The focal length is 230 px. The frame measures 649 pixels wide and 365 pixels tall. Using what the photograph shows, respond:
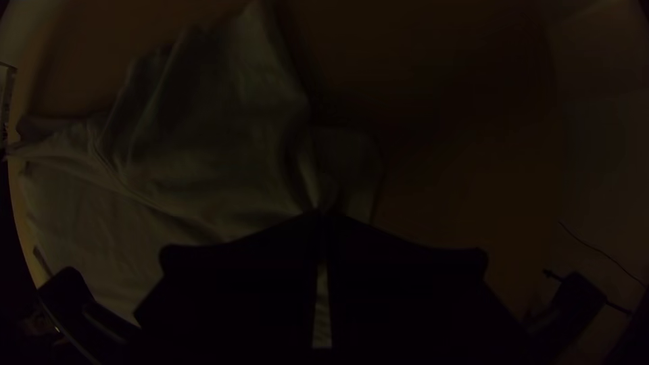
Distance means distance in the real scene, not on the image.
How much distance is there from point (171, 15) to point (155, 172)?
0.147m

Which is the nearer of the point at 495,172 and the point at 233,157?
the point at 233,157

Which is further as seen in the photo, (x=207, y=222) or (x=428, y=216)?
(x=428, y=216)

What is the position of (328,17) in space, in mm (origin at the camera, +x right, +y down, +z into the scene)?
(4, -110, 163)

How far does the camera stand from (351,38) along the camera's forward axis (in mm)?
163

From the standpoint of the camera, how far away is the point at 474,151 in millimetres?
172

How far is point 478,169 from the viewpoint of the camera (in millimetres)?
173

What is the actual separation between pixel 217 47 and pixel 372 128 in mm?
123

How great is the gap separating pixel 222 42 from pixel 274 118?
0.065 meters

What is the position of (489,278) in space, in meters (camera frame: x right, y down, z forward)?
(0.185, 0.138, 0.181)

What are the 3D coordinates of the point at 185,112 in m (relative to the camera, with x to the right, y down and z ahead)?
(-0.089, -0.027, 0.129)

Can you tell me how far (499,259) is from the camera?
0.591 feet

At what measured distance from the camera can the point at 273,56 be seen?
4.85 inches

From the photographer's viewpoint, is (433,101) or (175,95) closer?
(175,95)

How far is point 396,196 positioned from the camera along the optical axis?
0.557 ft

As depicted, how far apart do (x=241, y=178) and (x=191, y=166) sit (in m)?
0.036

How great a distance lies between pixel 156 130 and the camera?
0.417 ft

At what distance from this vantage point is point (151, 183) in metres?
0.132

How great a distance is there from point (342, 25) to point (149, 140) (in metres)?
0.167

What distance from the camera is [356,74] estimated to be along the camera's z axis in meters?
0.164

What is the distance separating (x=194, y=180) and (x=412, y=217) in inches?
6.37
